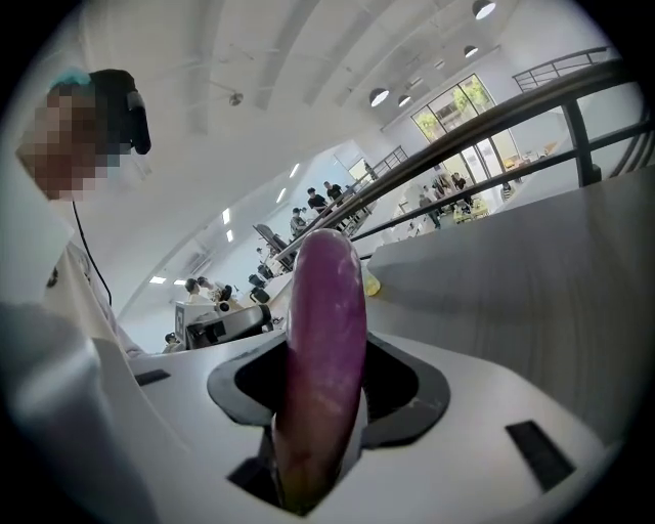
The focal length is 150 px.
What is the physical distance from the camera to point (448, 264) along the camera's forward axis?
1.216 ft

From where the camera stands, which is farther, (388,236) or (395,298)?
(388,236)

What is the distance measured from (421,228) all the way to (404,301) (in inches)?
241.79

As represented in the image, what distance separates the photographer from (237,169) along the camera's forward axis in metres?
2.18

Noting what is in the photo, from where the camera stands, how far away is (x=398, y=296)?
1.419ft

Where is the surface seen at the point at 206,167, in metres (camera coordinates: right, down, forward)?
(-1.944, -1.408, 1.871)

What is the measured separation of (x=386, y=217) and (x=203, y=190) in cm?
426.9

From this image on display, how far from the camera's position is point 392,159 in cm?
530.4

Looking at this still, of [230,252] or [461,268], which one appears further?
[230,252]

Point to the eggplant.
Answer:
(324, 338)

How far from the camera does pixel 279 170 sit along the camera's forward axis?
2638mm

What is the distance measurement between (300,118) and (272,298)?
13.397ft

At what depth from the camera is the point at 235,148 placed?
7.099ft

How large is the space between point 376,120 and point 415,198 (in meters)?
3.70

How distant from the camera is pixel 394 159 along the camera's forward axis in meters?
5.36

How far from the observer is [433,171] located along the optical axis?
5432 mm

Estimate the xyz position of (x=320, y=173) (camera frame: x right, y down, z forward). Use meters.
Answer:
(-0.303, -3.160, 5.505)

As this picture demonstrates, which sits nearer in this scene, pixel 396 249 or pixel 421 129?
pixel 396 249
